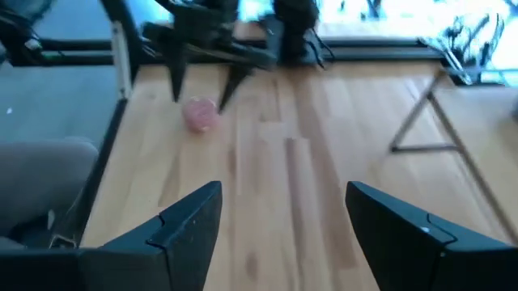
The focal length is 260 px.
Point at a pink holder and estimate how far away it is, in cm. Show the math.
Location: (199, 113)
Edges: (183, 115), (218, 115)
Span in the image = 218 - 183 = 35 px
Actual span ~ 6.3 cm
Depth = focal length * actual span / span in the image = 260 * 6.3 / 35 = 46.8 cm
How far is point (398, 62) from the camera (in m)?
0.635
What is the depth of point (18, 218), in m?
0.617
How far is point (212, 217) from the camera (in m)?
0.091
